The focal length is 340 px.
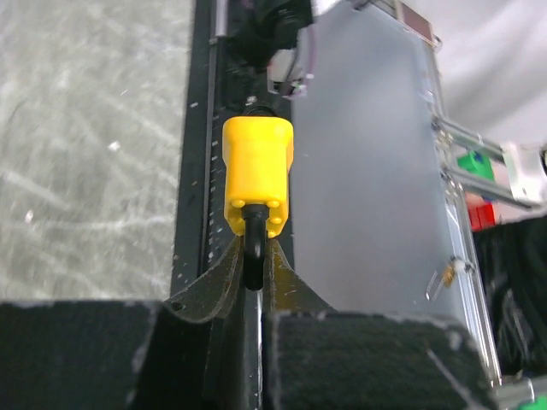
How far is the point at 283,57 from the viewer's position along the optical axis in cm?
53.2

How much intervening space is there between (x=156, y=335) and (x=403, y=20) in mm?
947

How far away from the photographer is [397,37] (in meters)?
0.761

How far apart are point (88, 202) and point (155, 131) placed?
11.2 centimetres

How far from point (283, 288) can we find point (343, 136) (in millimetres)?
501

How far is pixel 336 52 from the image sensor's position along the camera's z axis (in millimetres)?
612

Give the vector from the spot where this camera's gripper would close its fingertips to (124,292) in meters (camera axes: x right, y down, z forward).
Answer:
(-0.139, 0.066, 0.176)

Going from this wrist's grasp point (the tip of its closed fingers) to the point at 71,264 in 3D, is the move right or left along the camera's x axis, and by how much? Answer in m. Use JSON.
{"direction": "left", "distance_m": 0.181}

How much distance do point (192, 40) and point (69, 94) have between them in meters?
0.183

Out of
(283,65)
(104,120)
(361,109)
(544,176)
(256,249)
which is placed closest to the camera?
(256,249)

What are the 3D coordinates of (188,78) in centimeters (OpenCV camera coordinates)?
(-10.9, -16.7, 43.2)

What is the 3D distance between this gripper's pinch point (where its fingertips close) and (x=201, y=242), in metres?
0.250

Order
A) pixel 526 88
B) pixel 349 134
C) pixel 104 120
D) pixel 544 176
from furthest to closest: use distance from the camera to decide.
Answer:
pixel 526 88 > pixel 544 176 > pixel 349 134 > pixel 104 120

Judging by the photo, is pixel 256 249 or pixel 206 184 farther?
pixel 206 184

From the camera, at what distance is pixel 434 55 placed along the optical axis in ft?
2.771

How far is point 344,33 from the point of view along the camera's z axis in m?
0.646

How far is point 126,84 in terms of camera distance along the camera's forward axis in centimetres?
38.5

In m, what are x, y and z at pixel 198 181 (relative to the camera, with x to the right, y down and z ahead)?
(-0.089, -0.031, 0.403)

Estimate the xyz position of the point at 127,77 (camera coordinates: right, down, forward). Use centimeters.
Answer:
(-16.9, -15.2, 38.7)

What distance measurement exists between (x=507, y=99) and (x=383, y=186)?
95.2 cm

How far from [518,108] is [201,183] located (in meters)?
1.338

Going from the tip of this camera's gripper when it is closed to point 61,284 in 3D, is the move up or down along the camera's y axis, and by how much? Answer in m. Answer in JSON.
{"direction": "down", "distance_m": 0.053}

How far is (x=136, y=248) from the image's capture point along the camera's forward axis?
1.125 feet

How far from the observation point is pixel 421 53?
806mm

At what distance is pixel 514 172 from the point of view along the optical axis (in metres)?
0.816

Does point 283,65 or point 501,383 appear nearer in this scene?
point 283,65

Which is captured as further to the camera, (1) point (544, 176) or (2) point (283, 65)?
(1) point (544, 176)
